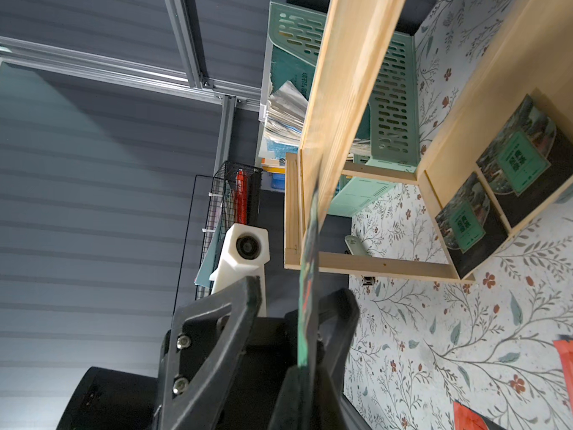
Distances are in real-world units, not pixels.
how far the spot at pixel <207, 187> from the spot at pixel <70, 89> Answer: The direct distance between the spot at pixel <207, 187> and the spot at pixel <70, 89> works out to 16.5 inches.
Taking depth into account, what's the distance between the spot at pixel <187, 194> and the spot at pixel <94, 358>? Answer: The spot at pixel <94, 358> lies at a distance from the spot at pixel <187, 194> of about 15.9 inches.
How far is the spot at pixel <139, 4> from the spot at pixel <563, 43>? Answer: A straight line from the spot at pixel <139, 4> to the spot at pixel <563, 43> would be 27.9 inches long.
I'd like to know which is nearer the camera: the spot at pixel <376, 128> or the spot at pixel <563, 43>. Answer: For the spot at pixel <376, 128> versus the spot at pixel <563, 43>, closer to the camera is the spot at pixel <563, 43>.
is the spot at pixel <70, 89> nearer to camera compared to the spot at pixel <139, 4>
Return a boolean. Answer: false
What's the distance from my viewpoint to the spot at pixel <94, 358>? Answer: Measured from the camera, the spot at pixel <94, 358> is 26.8 inches away.
